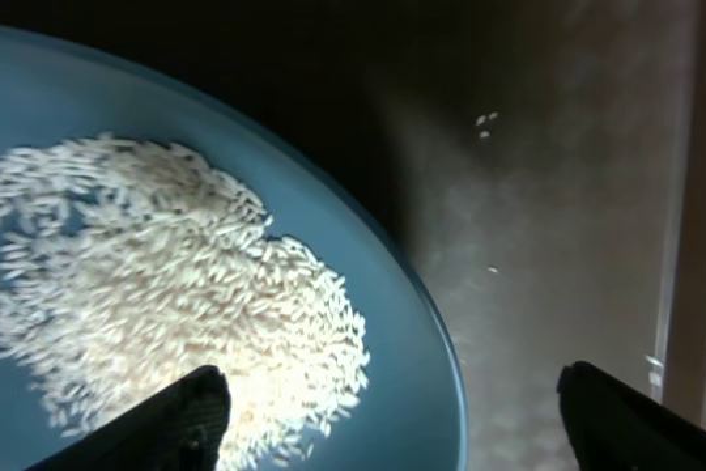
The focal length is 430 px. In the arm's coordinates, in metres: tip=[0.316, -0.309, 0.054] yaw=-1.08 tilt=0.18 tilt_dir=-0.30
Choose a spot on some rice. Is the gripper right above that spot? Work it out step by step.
Rice: pixel (149, 295)
Where the gripper would land: (370, 303)
Error right in the picture ~ -0.070 m
Error up in the picture ~ 0.000 m
Picture right, in the arm's axes = (cos(yaw), sin(yaw)) = (cos(-1.08), sin(-1.08)) = (0.471, -0.882)
Picture up, in the arm's axes = (-sin(yaw), cos(yaw)) = (0.882, 0.471)
Move = error right * picture right + error up * picture up = -0.070 * (0.471, -0.882) + 0.000 * (0.882, 0.471) = (-0.033, 0.062) m
New position = tip + move = (0.316, -0.309) + (-0.033, 0.062) = (0.283, -0.247) m
Distance to move = sqrt((-0.033)**2 + 0.062**2) = 0.070 m
Lined up (within 0.02 m)? 0.070 >= 0.02, so no
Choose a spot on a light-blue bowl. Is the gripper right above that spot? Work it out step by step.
Light-blue bowl: pixel (54, 92)
Where the gripper would land: (370, 303)
Error right in the picture ~ -0.082 m
Error up in the picture ~ 0.062 m
Picture right, in the arm's axes = (cos(yaw), sin(yaw)) = (cos(-1.08), sin(-1.08)) = (0.471, -0.882)
Picture up, in the arm's axes = (-sin(yaw), cos(yaw)) = (0.882, 0.471)
Move = error right * picture right + error up * picture up = -0.082 * (0.471, -0.882) + 0.062 * (0.882, 0.471) = (0.016, 0.102) m
New position = tip + move = (0.316, -0.309) + (0.016, 0.102) = (0.332, -0.207) m
Distance to move = sqrt(0.016**2 + 0.102**2) = 0.103 m
Lined up (within 0.02 m)? 0.103 >= 0.02, so no
